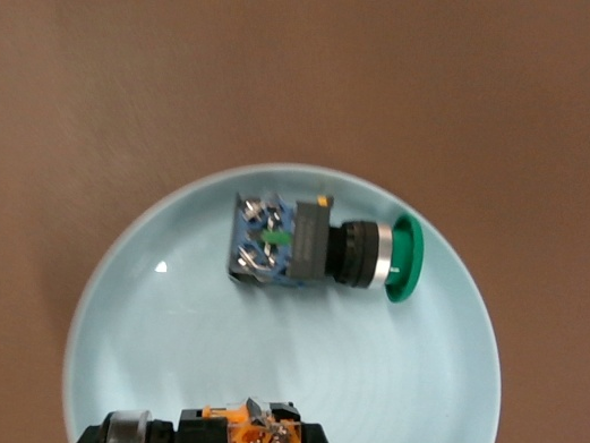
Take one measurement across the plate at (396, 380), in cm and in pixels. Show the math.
Real size ≈ 17.9 cm
Opposite edges: (87, 285), (497, 359)
Apparent size = √((497 - 87)² + (359 - 285)²) = 417 px
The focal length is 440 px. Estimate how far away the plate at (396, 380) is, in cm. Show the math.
Distance from the camera = focal length × real size / apparent size = 440 × 17.9 / 417 = 18.9 cm
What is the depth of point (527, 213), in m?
0.214
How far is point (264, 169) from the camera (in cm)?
19.1
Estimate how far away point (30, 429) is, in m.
0.196
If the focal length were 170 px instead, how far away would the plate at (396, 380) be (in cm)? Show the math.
Distance from the camera = focal length × real size / apparent size = 170 × 17.9 / 417 = 7.3 cm
